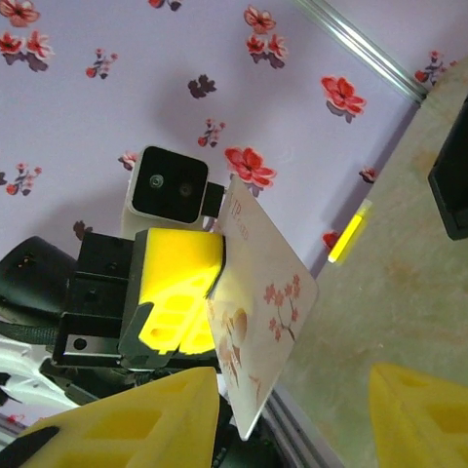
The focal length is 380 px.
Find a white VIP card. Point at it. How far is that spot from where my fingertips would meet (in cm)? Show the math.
Where the fingertips would meet: pixel (293, 383), depth ≈ 9.3 cm
White VIP card: pixel (260, 302), depth ≈ 11.5 cm
Ahead = object depth - fingertip depth = 11.5 - 9.3 = 2.2 cm
Right of the fingertips ≈ -0.9 cm
Down from the fingertips ≈ -1.6 cm
Total distance = √(ahead² + right² + down²) = √(2.2² + (-0.9)² + (-1.6)²) = 2.9 cm
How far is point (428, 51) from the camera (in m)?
0.786
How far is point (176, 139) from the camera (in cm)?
76.7
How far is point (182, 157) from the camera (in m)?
0.233
